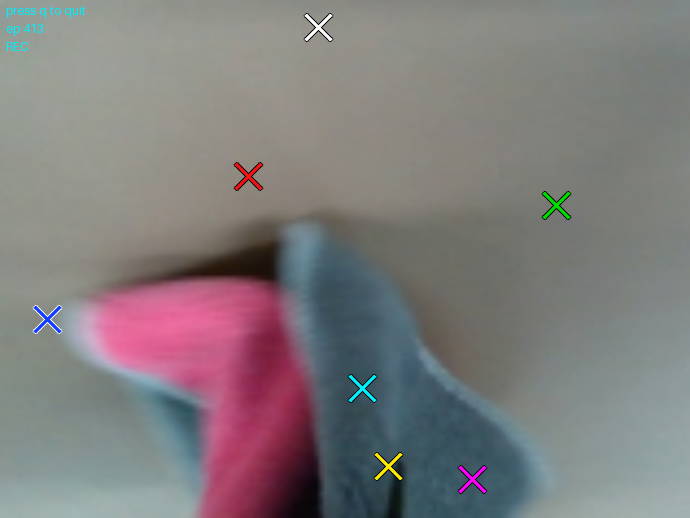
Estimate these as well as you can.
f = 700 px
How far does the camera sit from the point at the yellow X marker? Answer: 5.3 inches
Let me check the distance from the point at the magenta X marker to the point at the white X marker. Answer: 4.6 inches
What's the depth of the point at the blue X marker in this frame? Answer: 7.6 inches
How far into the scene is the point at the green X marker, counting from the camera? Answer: 7.5 inches
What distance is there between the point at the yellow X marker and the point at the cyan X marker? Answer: 0.6 inches
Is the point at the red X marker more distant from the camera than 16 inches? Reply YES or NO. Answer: NO
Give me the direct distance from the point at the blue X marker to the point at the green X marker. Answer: 5.6 inches
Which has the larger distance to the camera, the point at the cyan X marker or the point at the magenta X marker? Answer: the point at the magenta X marker
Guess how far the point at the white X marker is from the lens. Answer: 6.2 inches
